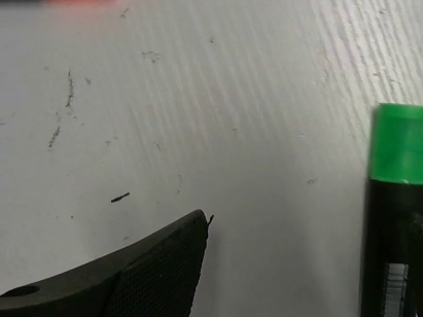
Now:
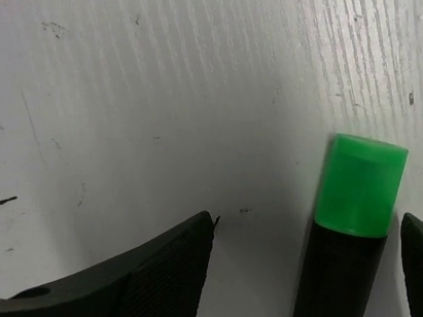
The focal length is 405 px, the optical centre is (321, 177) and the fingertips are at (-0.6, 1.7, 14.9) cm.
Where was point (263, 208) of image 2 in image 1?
[326, 177]
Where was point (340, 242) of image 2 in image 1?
[397, 190]
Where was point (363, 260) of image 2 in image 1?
[420, 203]
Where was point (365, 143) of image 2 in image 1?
[405, 106]
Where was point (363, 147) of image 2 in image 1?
[403, 108]
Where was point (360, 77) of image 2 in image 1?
[392, 58]
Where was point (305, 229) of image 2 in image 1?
[364, 190]
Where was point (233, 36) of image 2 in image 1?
[285, 40]
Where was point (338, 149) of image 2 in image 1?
[382, 114]
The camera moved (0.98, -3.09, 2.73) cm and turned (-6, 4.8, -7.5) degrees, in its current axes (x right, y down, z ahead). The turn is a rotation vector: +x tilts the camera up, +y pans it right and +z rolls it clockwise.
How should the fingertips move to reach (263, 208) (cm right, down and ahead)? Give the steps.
Same point in image 1: (326, 177)
Lens distortion: small
With the camera's turn undone = (326, 177) rotated by (6, -4.8, 7.5) degrees = (295, 133)
Shift in y = 133 - 208 = -75 px
Pixels from centre = 133 - 177 = -44 px
Depth = (focal length · move down - pixels from centre · move ahead) / shift = (405 · (-3.09) - (-44) · 2.73) / (-75) = (-1251.45 - (-120.12)) / (-75) = -1131.33 / (-75) = 15.1 cm
Right of the camera = (x - centre x) · depth / focal length = (263 - 321) · 15.1 / 405 = -2.2 cm
Down from the camera = (y - centre y) · depth / focal length = (208 - 177) · 15.1 / 405 = 1.2 cm
Offset = (right, down, depth) - fingertips = (-2.2, 1.2, 15.1) - (-0.6, 1.7, 14.9) = (-1.6, -0.5, 0.2) cm
Between the fingers? yes
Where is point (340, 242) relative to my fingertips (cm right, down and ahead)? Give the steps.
Same point in image 1: (397, 190)
Lens distortion: small
With the camera's turn undone = (397, 190) rotated by (6, -4.8, 7.5) degrees = (363, 155)
Shift in y = 155 - 242 = -87 px
Pixels from centre = 155 - 177 = -22 px
Depth = (focal length · move down - pixels from centre · move ahead) / shift = (405 · (-3.09) - (-22) · 2.73) / (-87) = (-1251.45 - (-60.06)) / (-87) = -1191.39 / (-87) = 13.7 cm
Right of the camera = (x - centre x) · depth / focal length = (340 - 321) · 13.7 / 405 = 0.6 cm
Down from the camera = (y - centre y) · depth / focal length = (242 - 177) · 13.7 / 405 = 2.2 cm
Offset = (right, down, depth) - fingertips = (0.6, 2.2, 13.7) - (-0.6, 1.7, 14.9) = (1.2, 0.5, -1.2) cm
Between the fingers? yes
